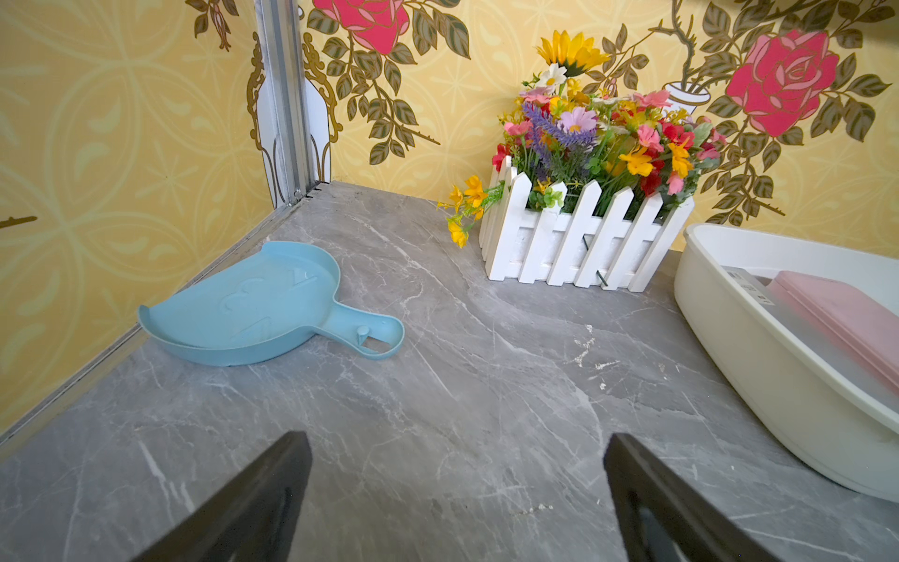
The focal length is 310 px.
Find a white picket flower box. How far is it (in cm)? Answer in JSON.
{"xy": [532, 244], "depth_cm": 34.0}
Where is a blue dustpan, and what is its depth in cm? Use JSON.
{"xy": [239, 319], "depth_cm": 26.4}
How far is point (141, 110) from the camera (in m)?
0.27
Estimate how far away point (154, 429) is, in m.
0.19
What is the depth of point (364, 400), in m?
0.23
